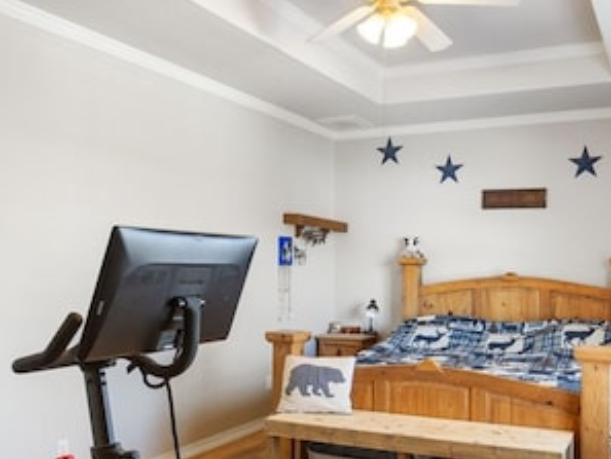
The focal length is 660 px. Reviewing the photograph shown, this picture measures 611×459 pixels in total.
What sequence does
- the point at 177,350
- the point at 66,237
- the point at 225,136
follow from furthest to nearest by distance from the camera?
the point at 225,136 > the point at 66,237 > the point at 177,350

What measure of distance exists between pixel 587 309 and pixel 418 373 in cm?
224

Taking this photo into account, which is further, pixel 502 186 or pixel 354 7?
pixel 502 186

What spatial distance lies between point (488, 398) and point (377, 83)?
2775mm

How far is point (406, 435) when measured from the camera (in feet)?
10.1

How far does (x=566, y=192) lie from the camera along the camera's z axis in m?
5.30

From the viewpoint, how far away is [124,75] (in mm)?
4056

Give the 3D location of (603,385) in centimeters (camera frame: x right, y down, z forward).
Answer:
(139, 73, 292)

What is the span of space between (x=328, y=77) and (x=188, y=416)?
8.07 ft

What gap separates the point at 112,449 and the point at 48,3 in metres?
2.50

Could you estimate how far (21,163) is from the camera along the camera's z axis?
3472 millimetres

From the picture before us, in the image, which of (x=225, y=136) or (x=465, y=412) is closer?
(x=465, y=412)

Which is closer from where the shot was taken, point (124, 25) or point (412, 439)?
point (412, 439)

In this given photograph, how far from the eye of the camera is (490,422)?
3292mm

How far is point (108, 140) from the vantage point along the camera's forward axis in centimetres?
394

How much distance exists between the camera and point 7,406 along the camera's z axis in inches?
131

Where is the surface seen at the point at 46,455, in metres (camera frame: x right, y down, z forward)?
(-1.33, 1.18, 3.50)

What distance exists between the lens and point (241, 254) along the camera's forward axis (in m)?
1.75

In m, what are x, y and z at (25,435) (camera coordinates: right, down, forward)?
(-1.38, 1.03, 3.39)

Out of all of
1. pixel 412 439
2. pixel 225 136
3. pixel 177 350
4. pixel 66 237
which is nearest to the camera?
pixel 177 350

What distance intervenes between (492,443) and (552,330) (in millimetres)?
2113

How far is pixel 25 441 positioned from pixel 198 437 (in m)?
1.33

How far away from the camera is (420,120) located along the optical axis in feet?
18.8
